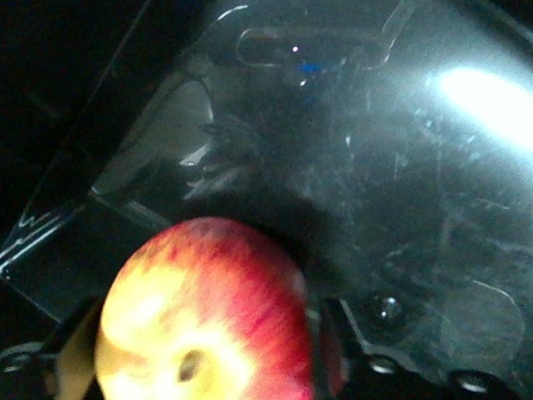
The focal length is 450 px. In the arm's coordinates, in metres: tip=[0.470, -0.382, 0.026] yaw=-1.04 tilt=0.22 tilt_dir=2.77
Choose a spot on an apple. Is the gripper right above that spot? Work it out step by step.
Apple: pixel (208, 322)
Going straight down, the gripper lands at: (211, 329)
Error right in the picture: about 0.007 m
Error up in the picture: about 0.025 m
Picture right, in the arm's axes = (cos(yaw), sin(yaw)) = (cos(-1.04), sin(-1.04)) = (0.506, -0.862)
Picture up, in the arm's axes = (-sin(yaw), cos(yaw)) = (0.862, 0.506)
Move = error right * picture right + error up * picture up = 0.007 * (0.506, -0.862) + 0.025 * (0.862, 0.506) = (0.025, 0.007) m
New position = tip + move = (0.470, -0.382) + (0.025, 0.007) = (0.495, -0.375) m
Length of the move = sqrt(0.025^2 + 0.007^2) = 0.026 m
Lined up (within 0.02 m)? 0.026 >= 0.02, so no
